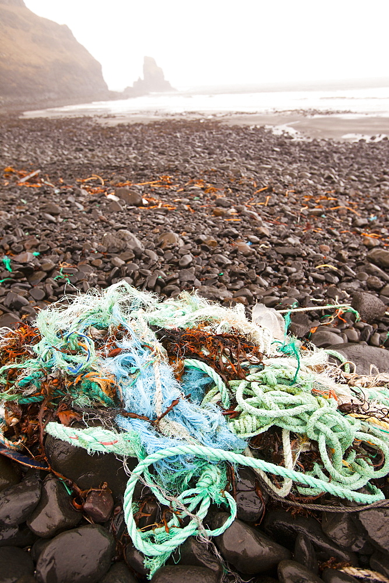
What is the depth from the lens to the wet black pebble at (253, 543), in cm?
59.7
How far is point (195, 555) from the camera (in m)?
0.591
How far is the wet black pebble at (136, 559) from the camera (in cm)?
58.9
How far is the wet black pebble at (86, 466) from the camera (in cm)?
66.9
